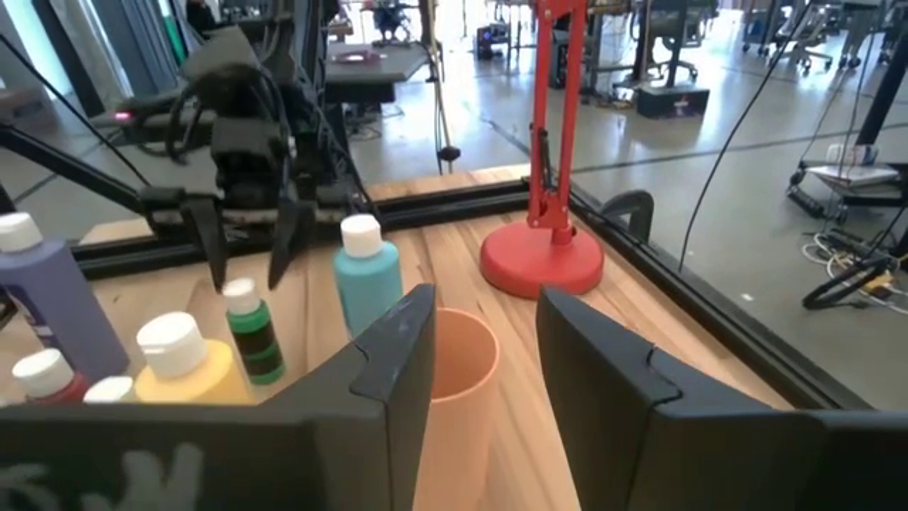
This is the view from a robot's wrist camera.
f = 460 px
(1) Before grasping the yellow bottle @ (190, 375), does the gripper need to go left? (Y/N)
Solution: Y.
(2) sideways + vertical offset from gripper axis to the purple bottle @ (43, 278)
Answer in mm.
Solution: Left: 340 millimeters, then down: 90 millimeters.
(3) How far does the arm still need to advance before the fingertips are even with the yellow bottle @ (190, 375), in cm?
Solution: Approximately 10.6 centimeters.
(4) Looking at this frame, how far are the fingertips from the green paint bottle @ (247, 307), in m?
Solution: Approximately 0.325 meters.
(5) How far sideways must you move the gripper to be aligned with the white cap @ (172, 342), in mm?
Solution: Left: 150 millimeters.
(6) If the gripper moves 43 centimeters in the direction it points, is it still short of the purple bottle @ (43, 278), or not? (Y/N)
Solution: N.
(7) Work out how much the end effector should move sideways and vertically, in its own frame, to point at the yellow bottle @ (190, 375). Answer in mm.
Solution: Left: 146 millimeters, then down: 86 millimeters.
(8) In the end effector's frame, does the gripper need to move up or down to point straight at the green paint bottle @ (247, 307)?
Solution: Down.
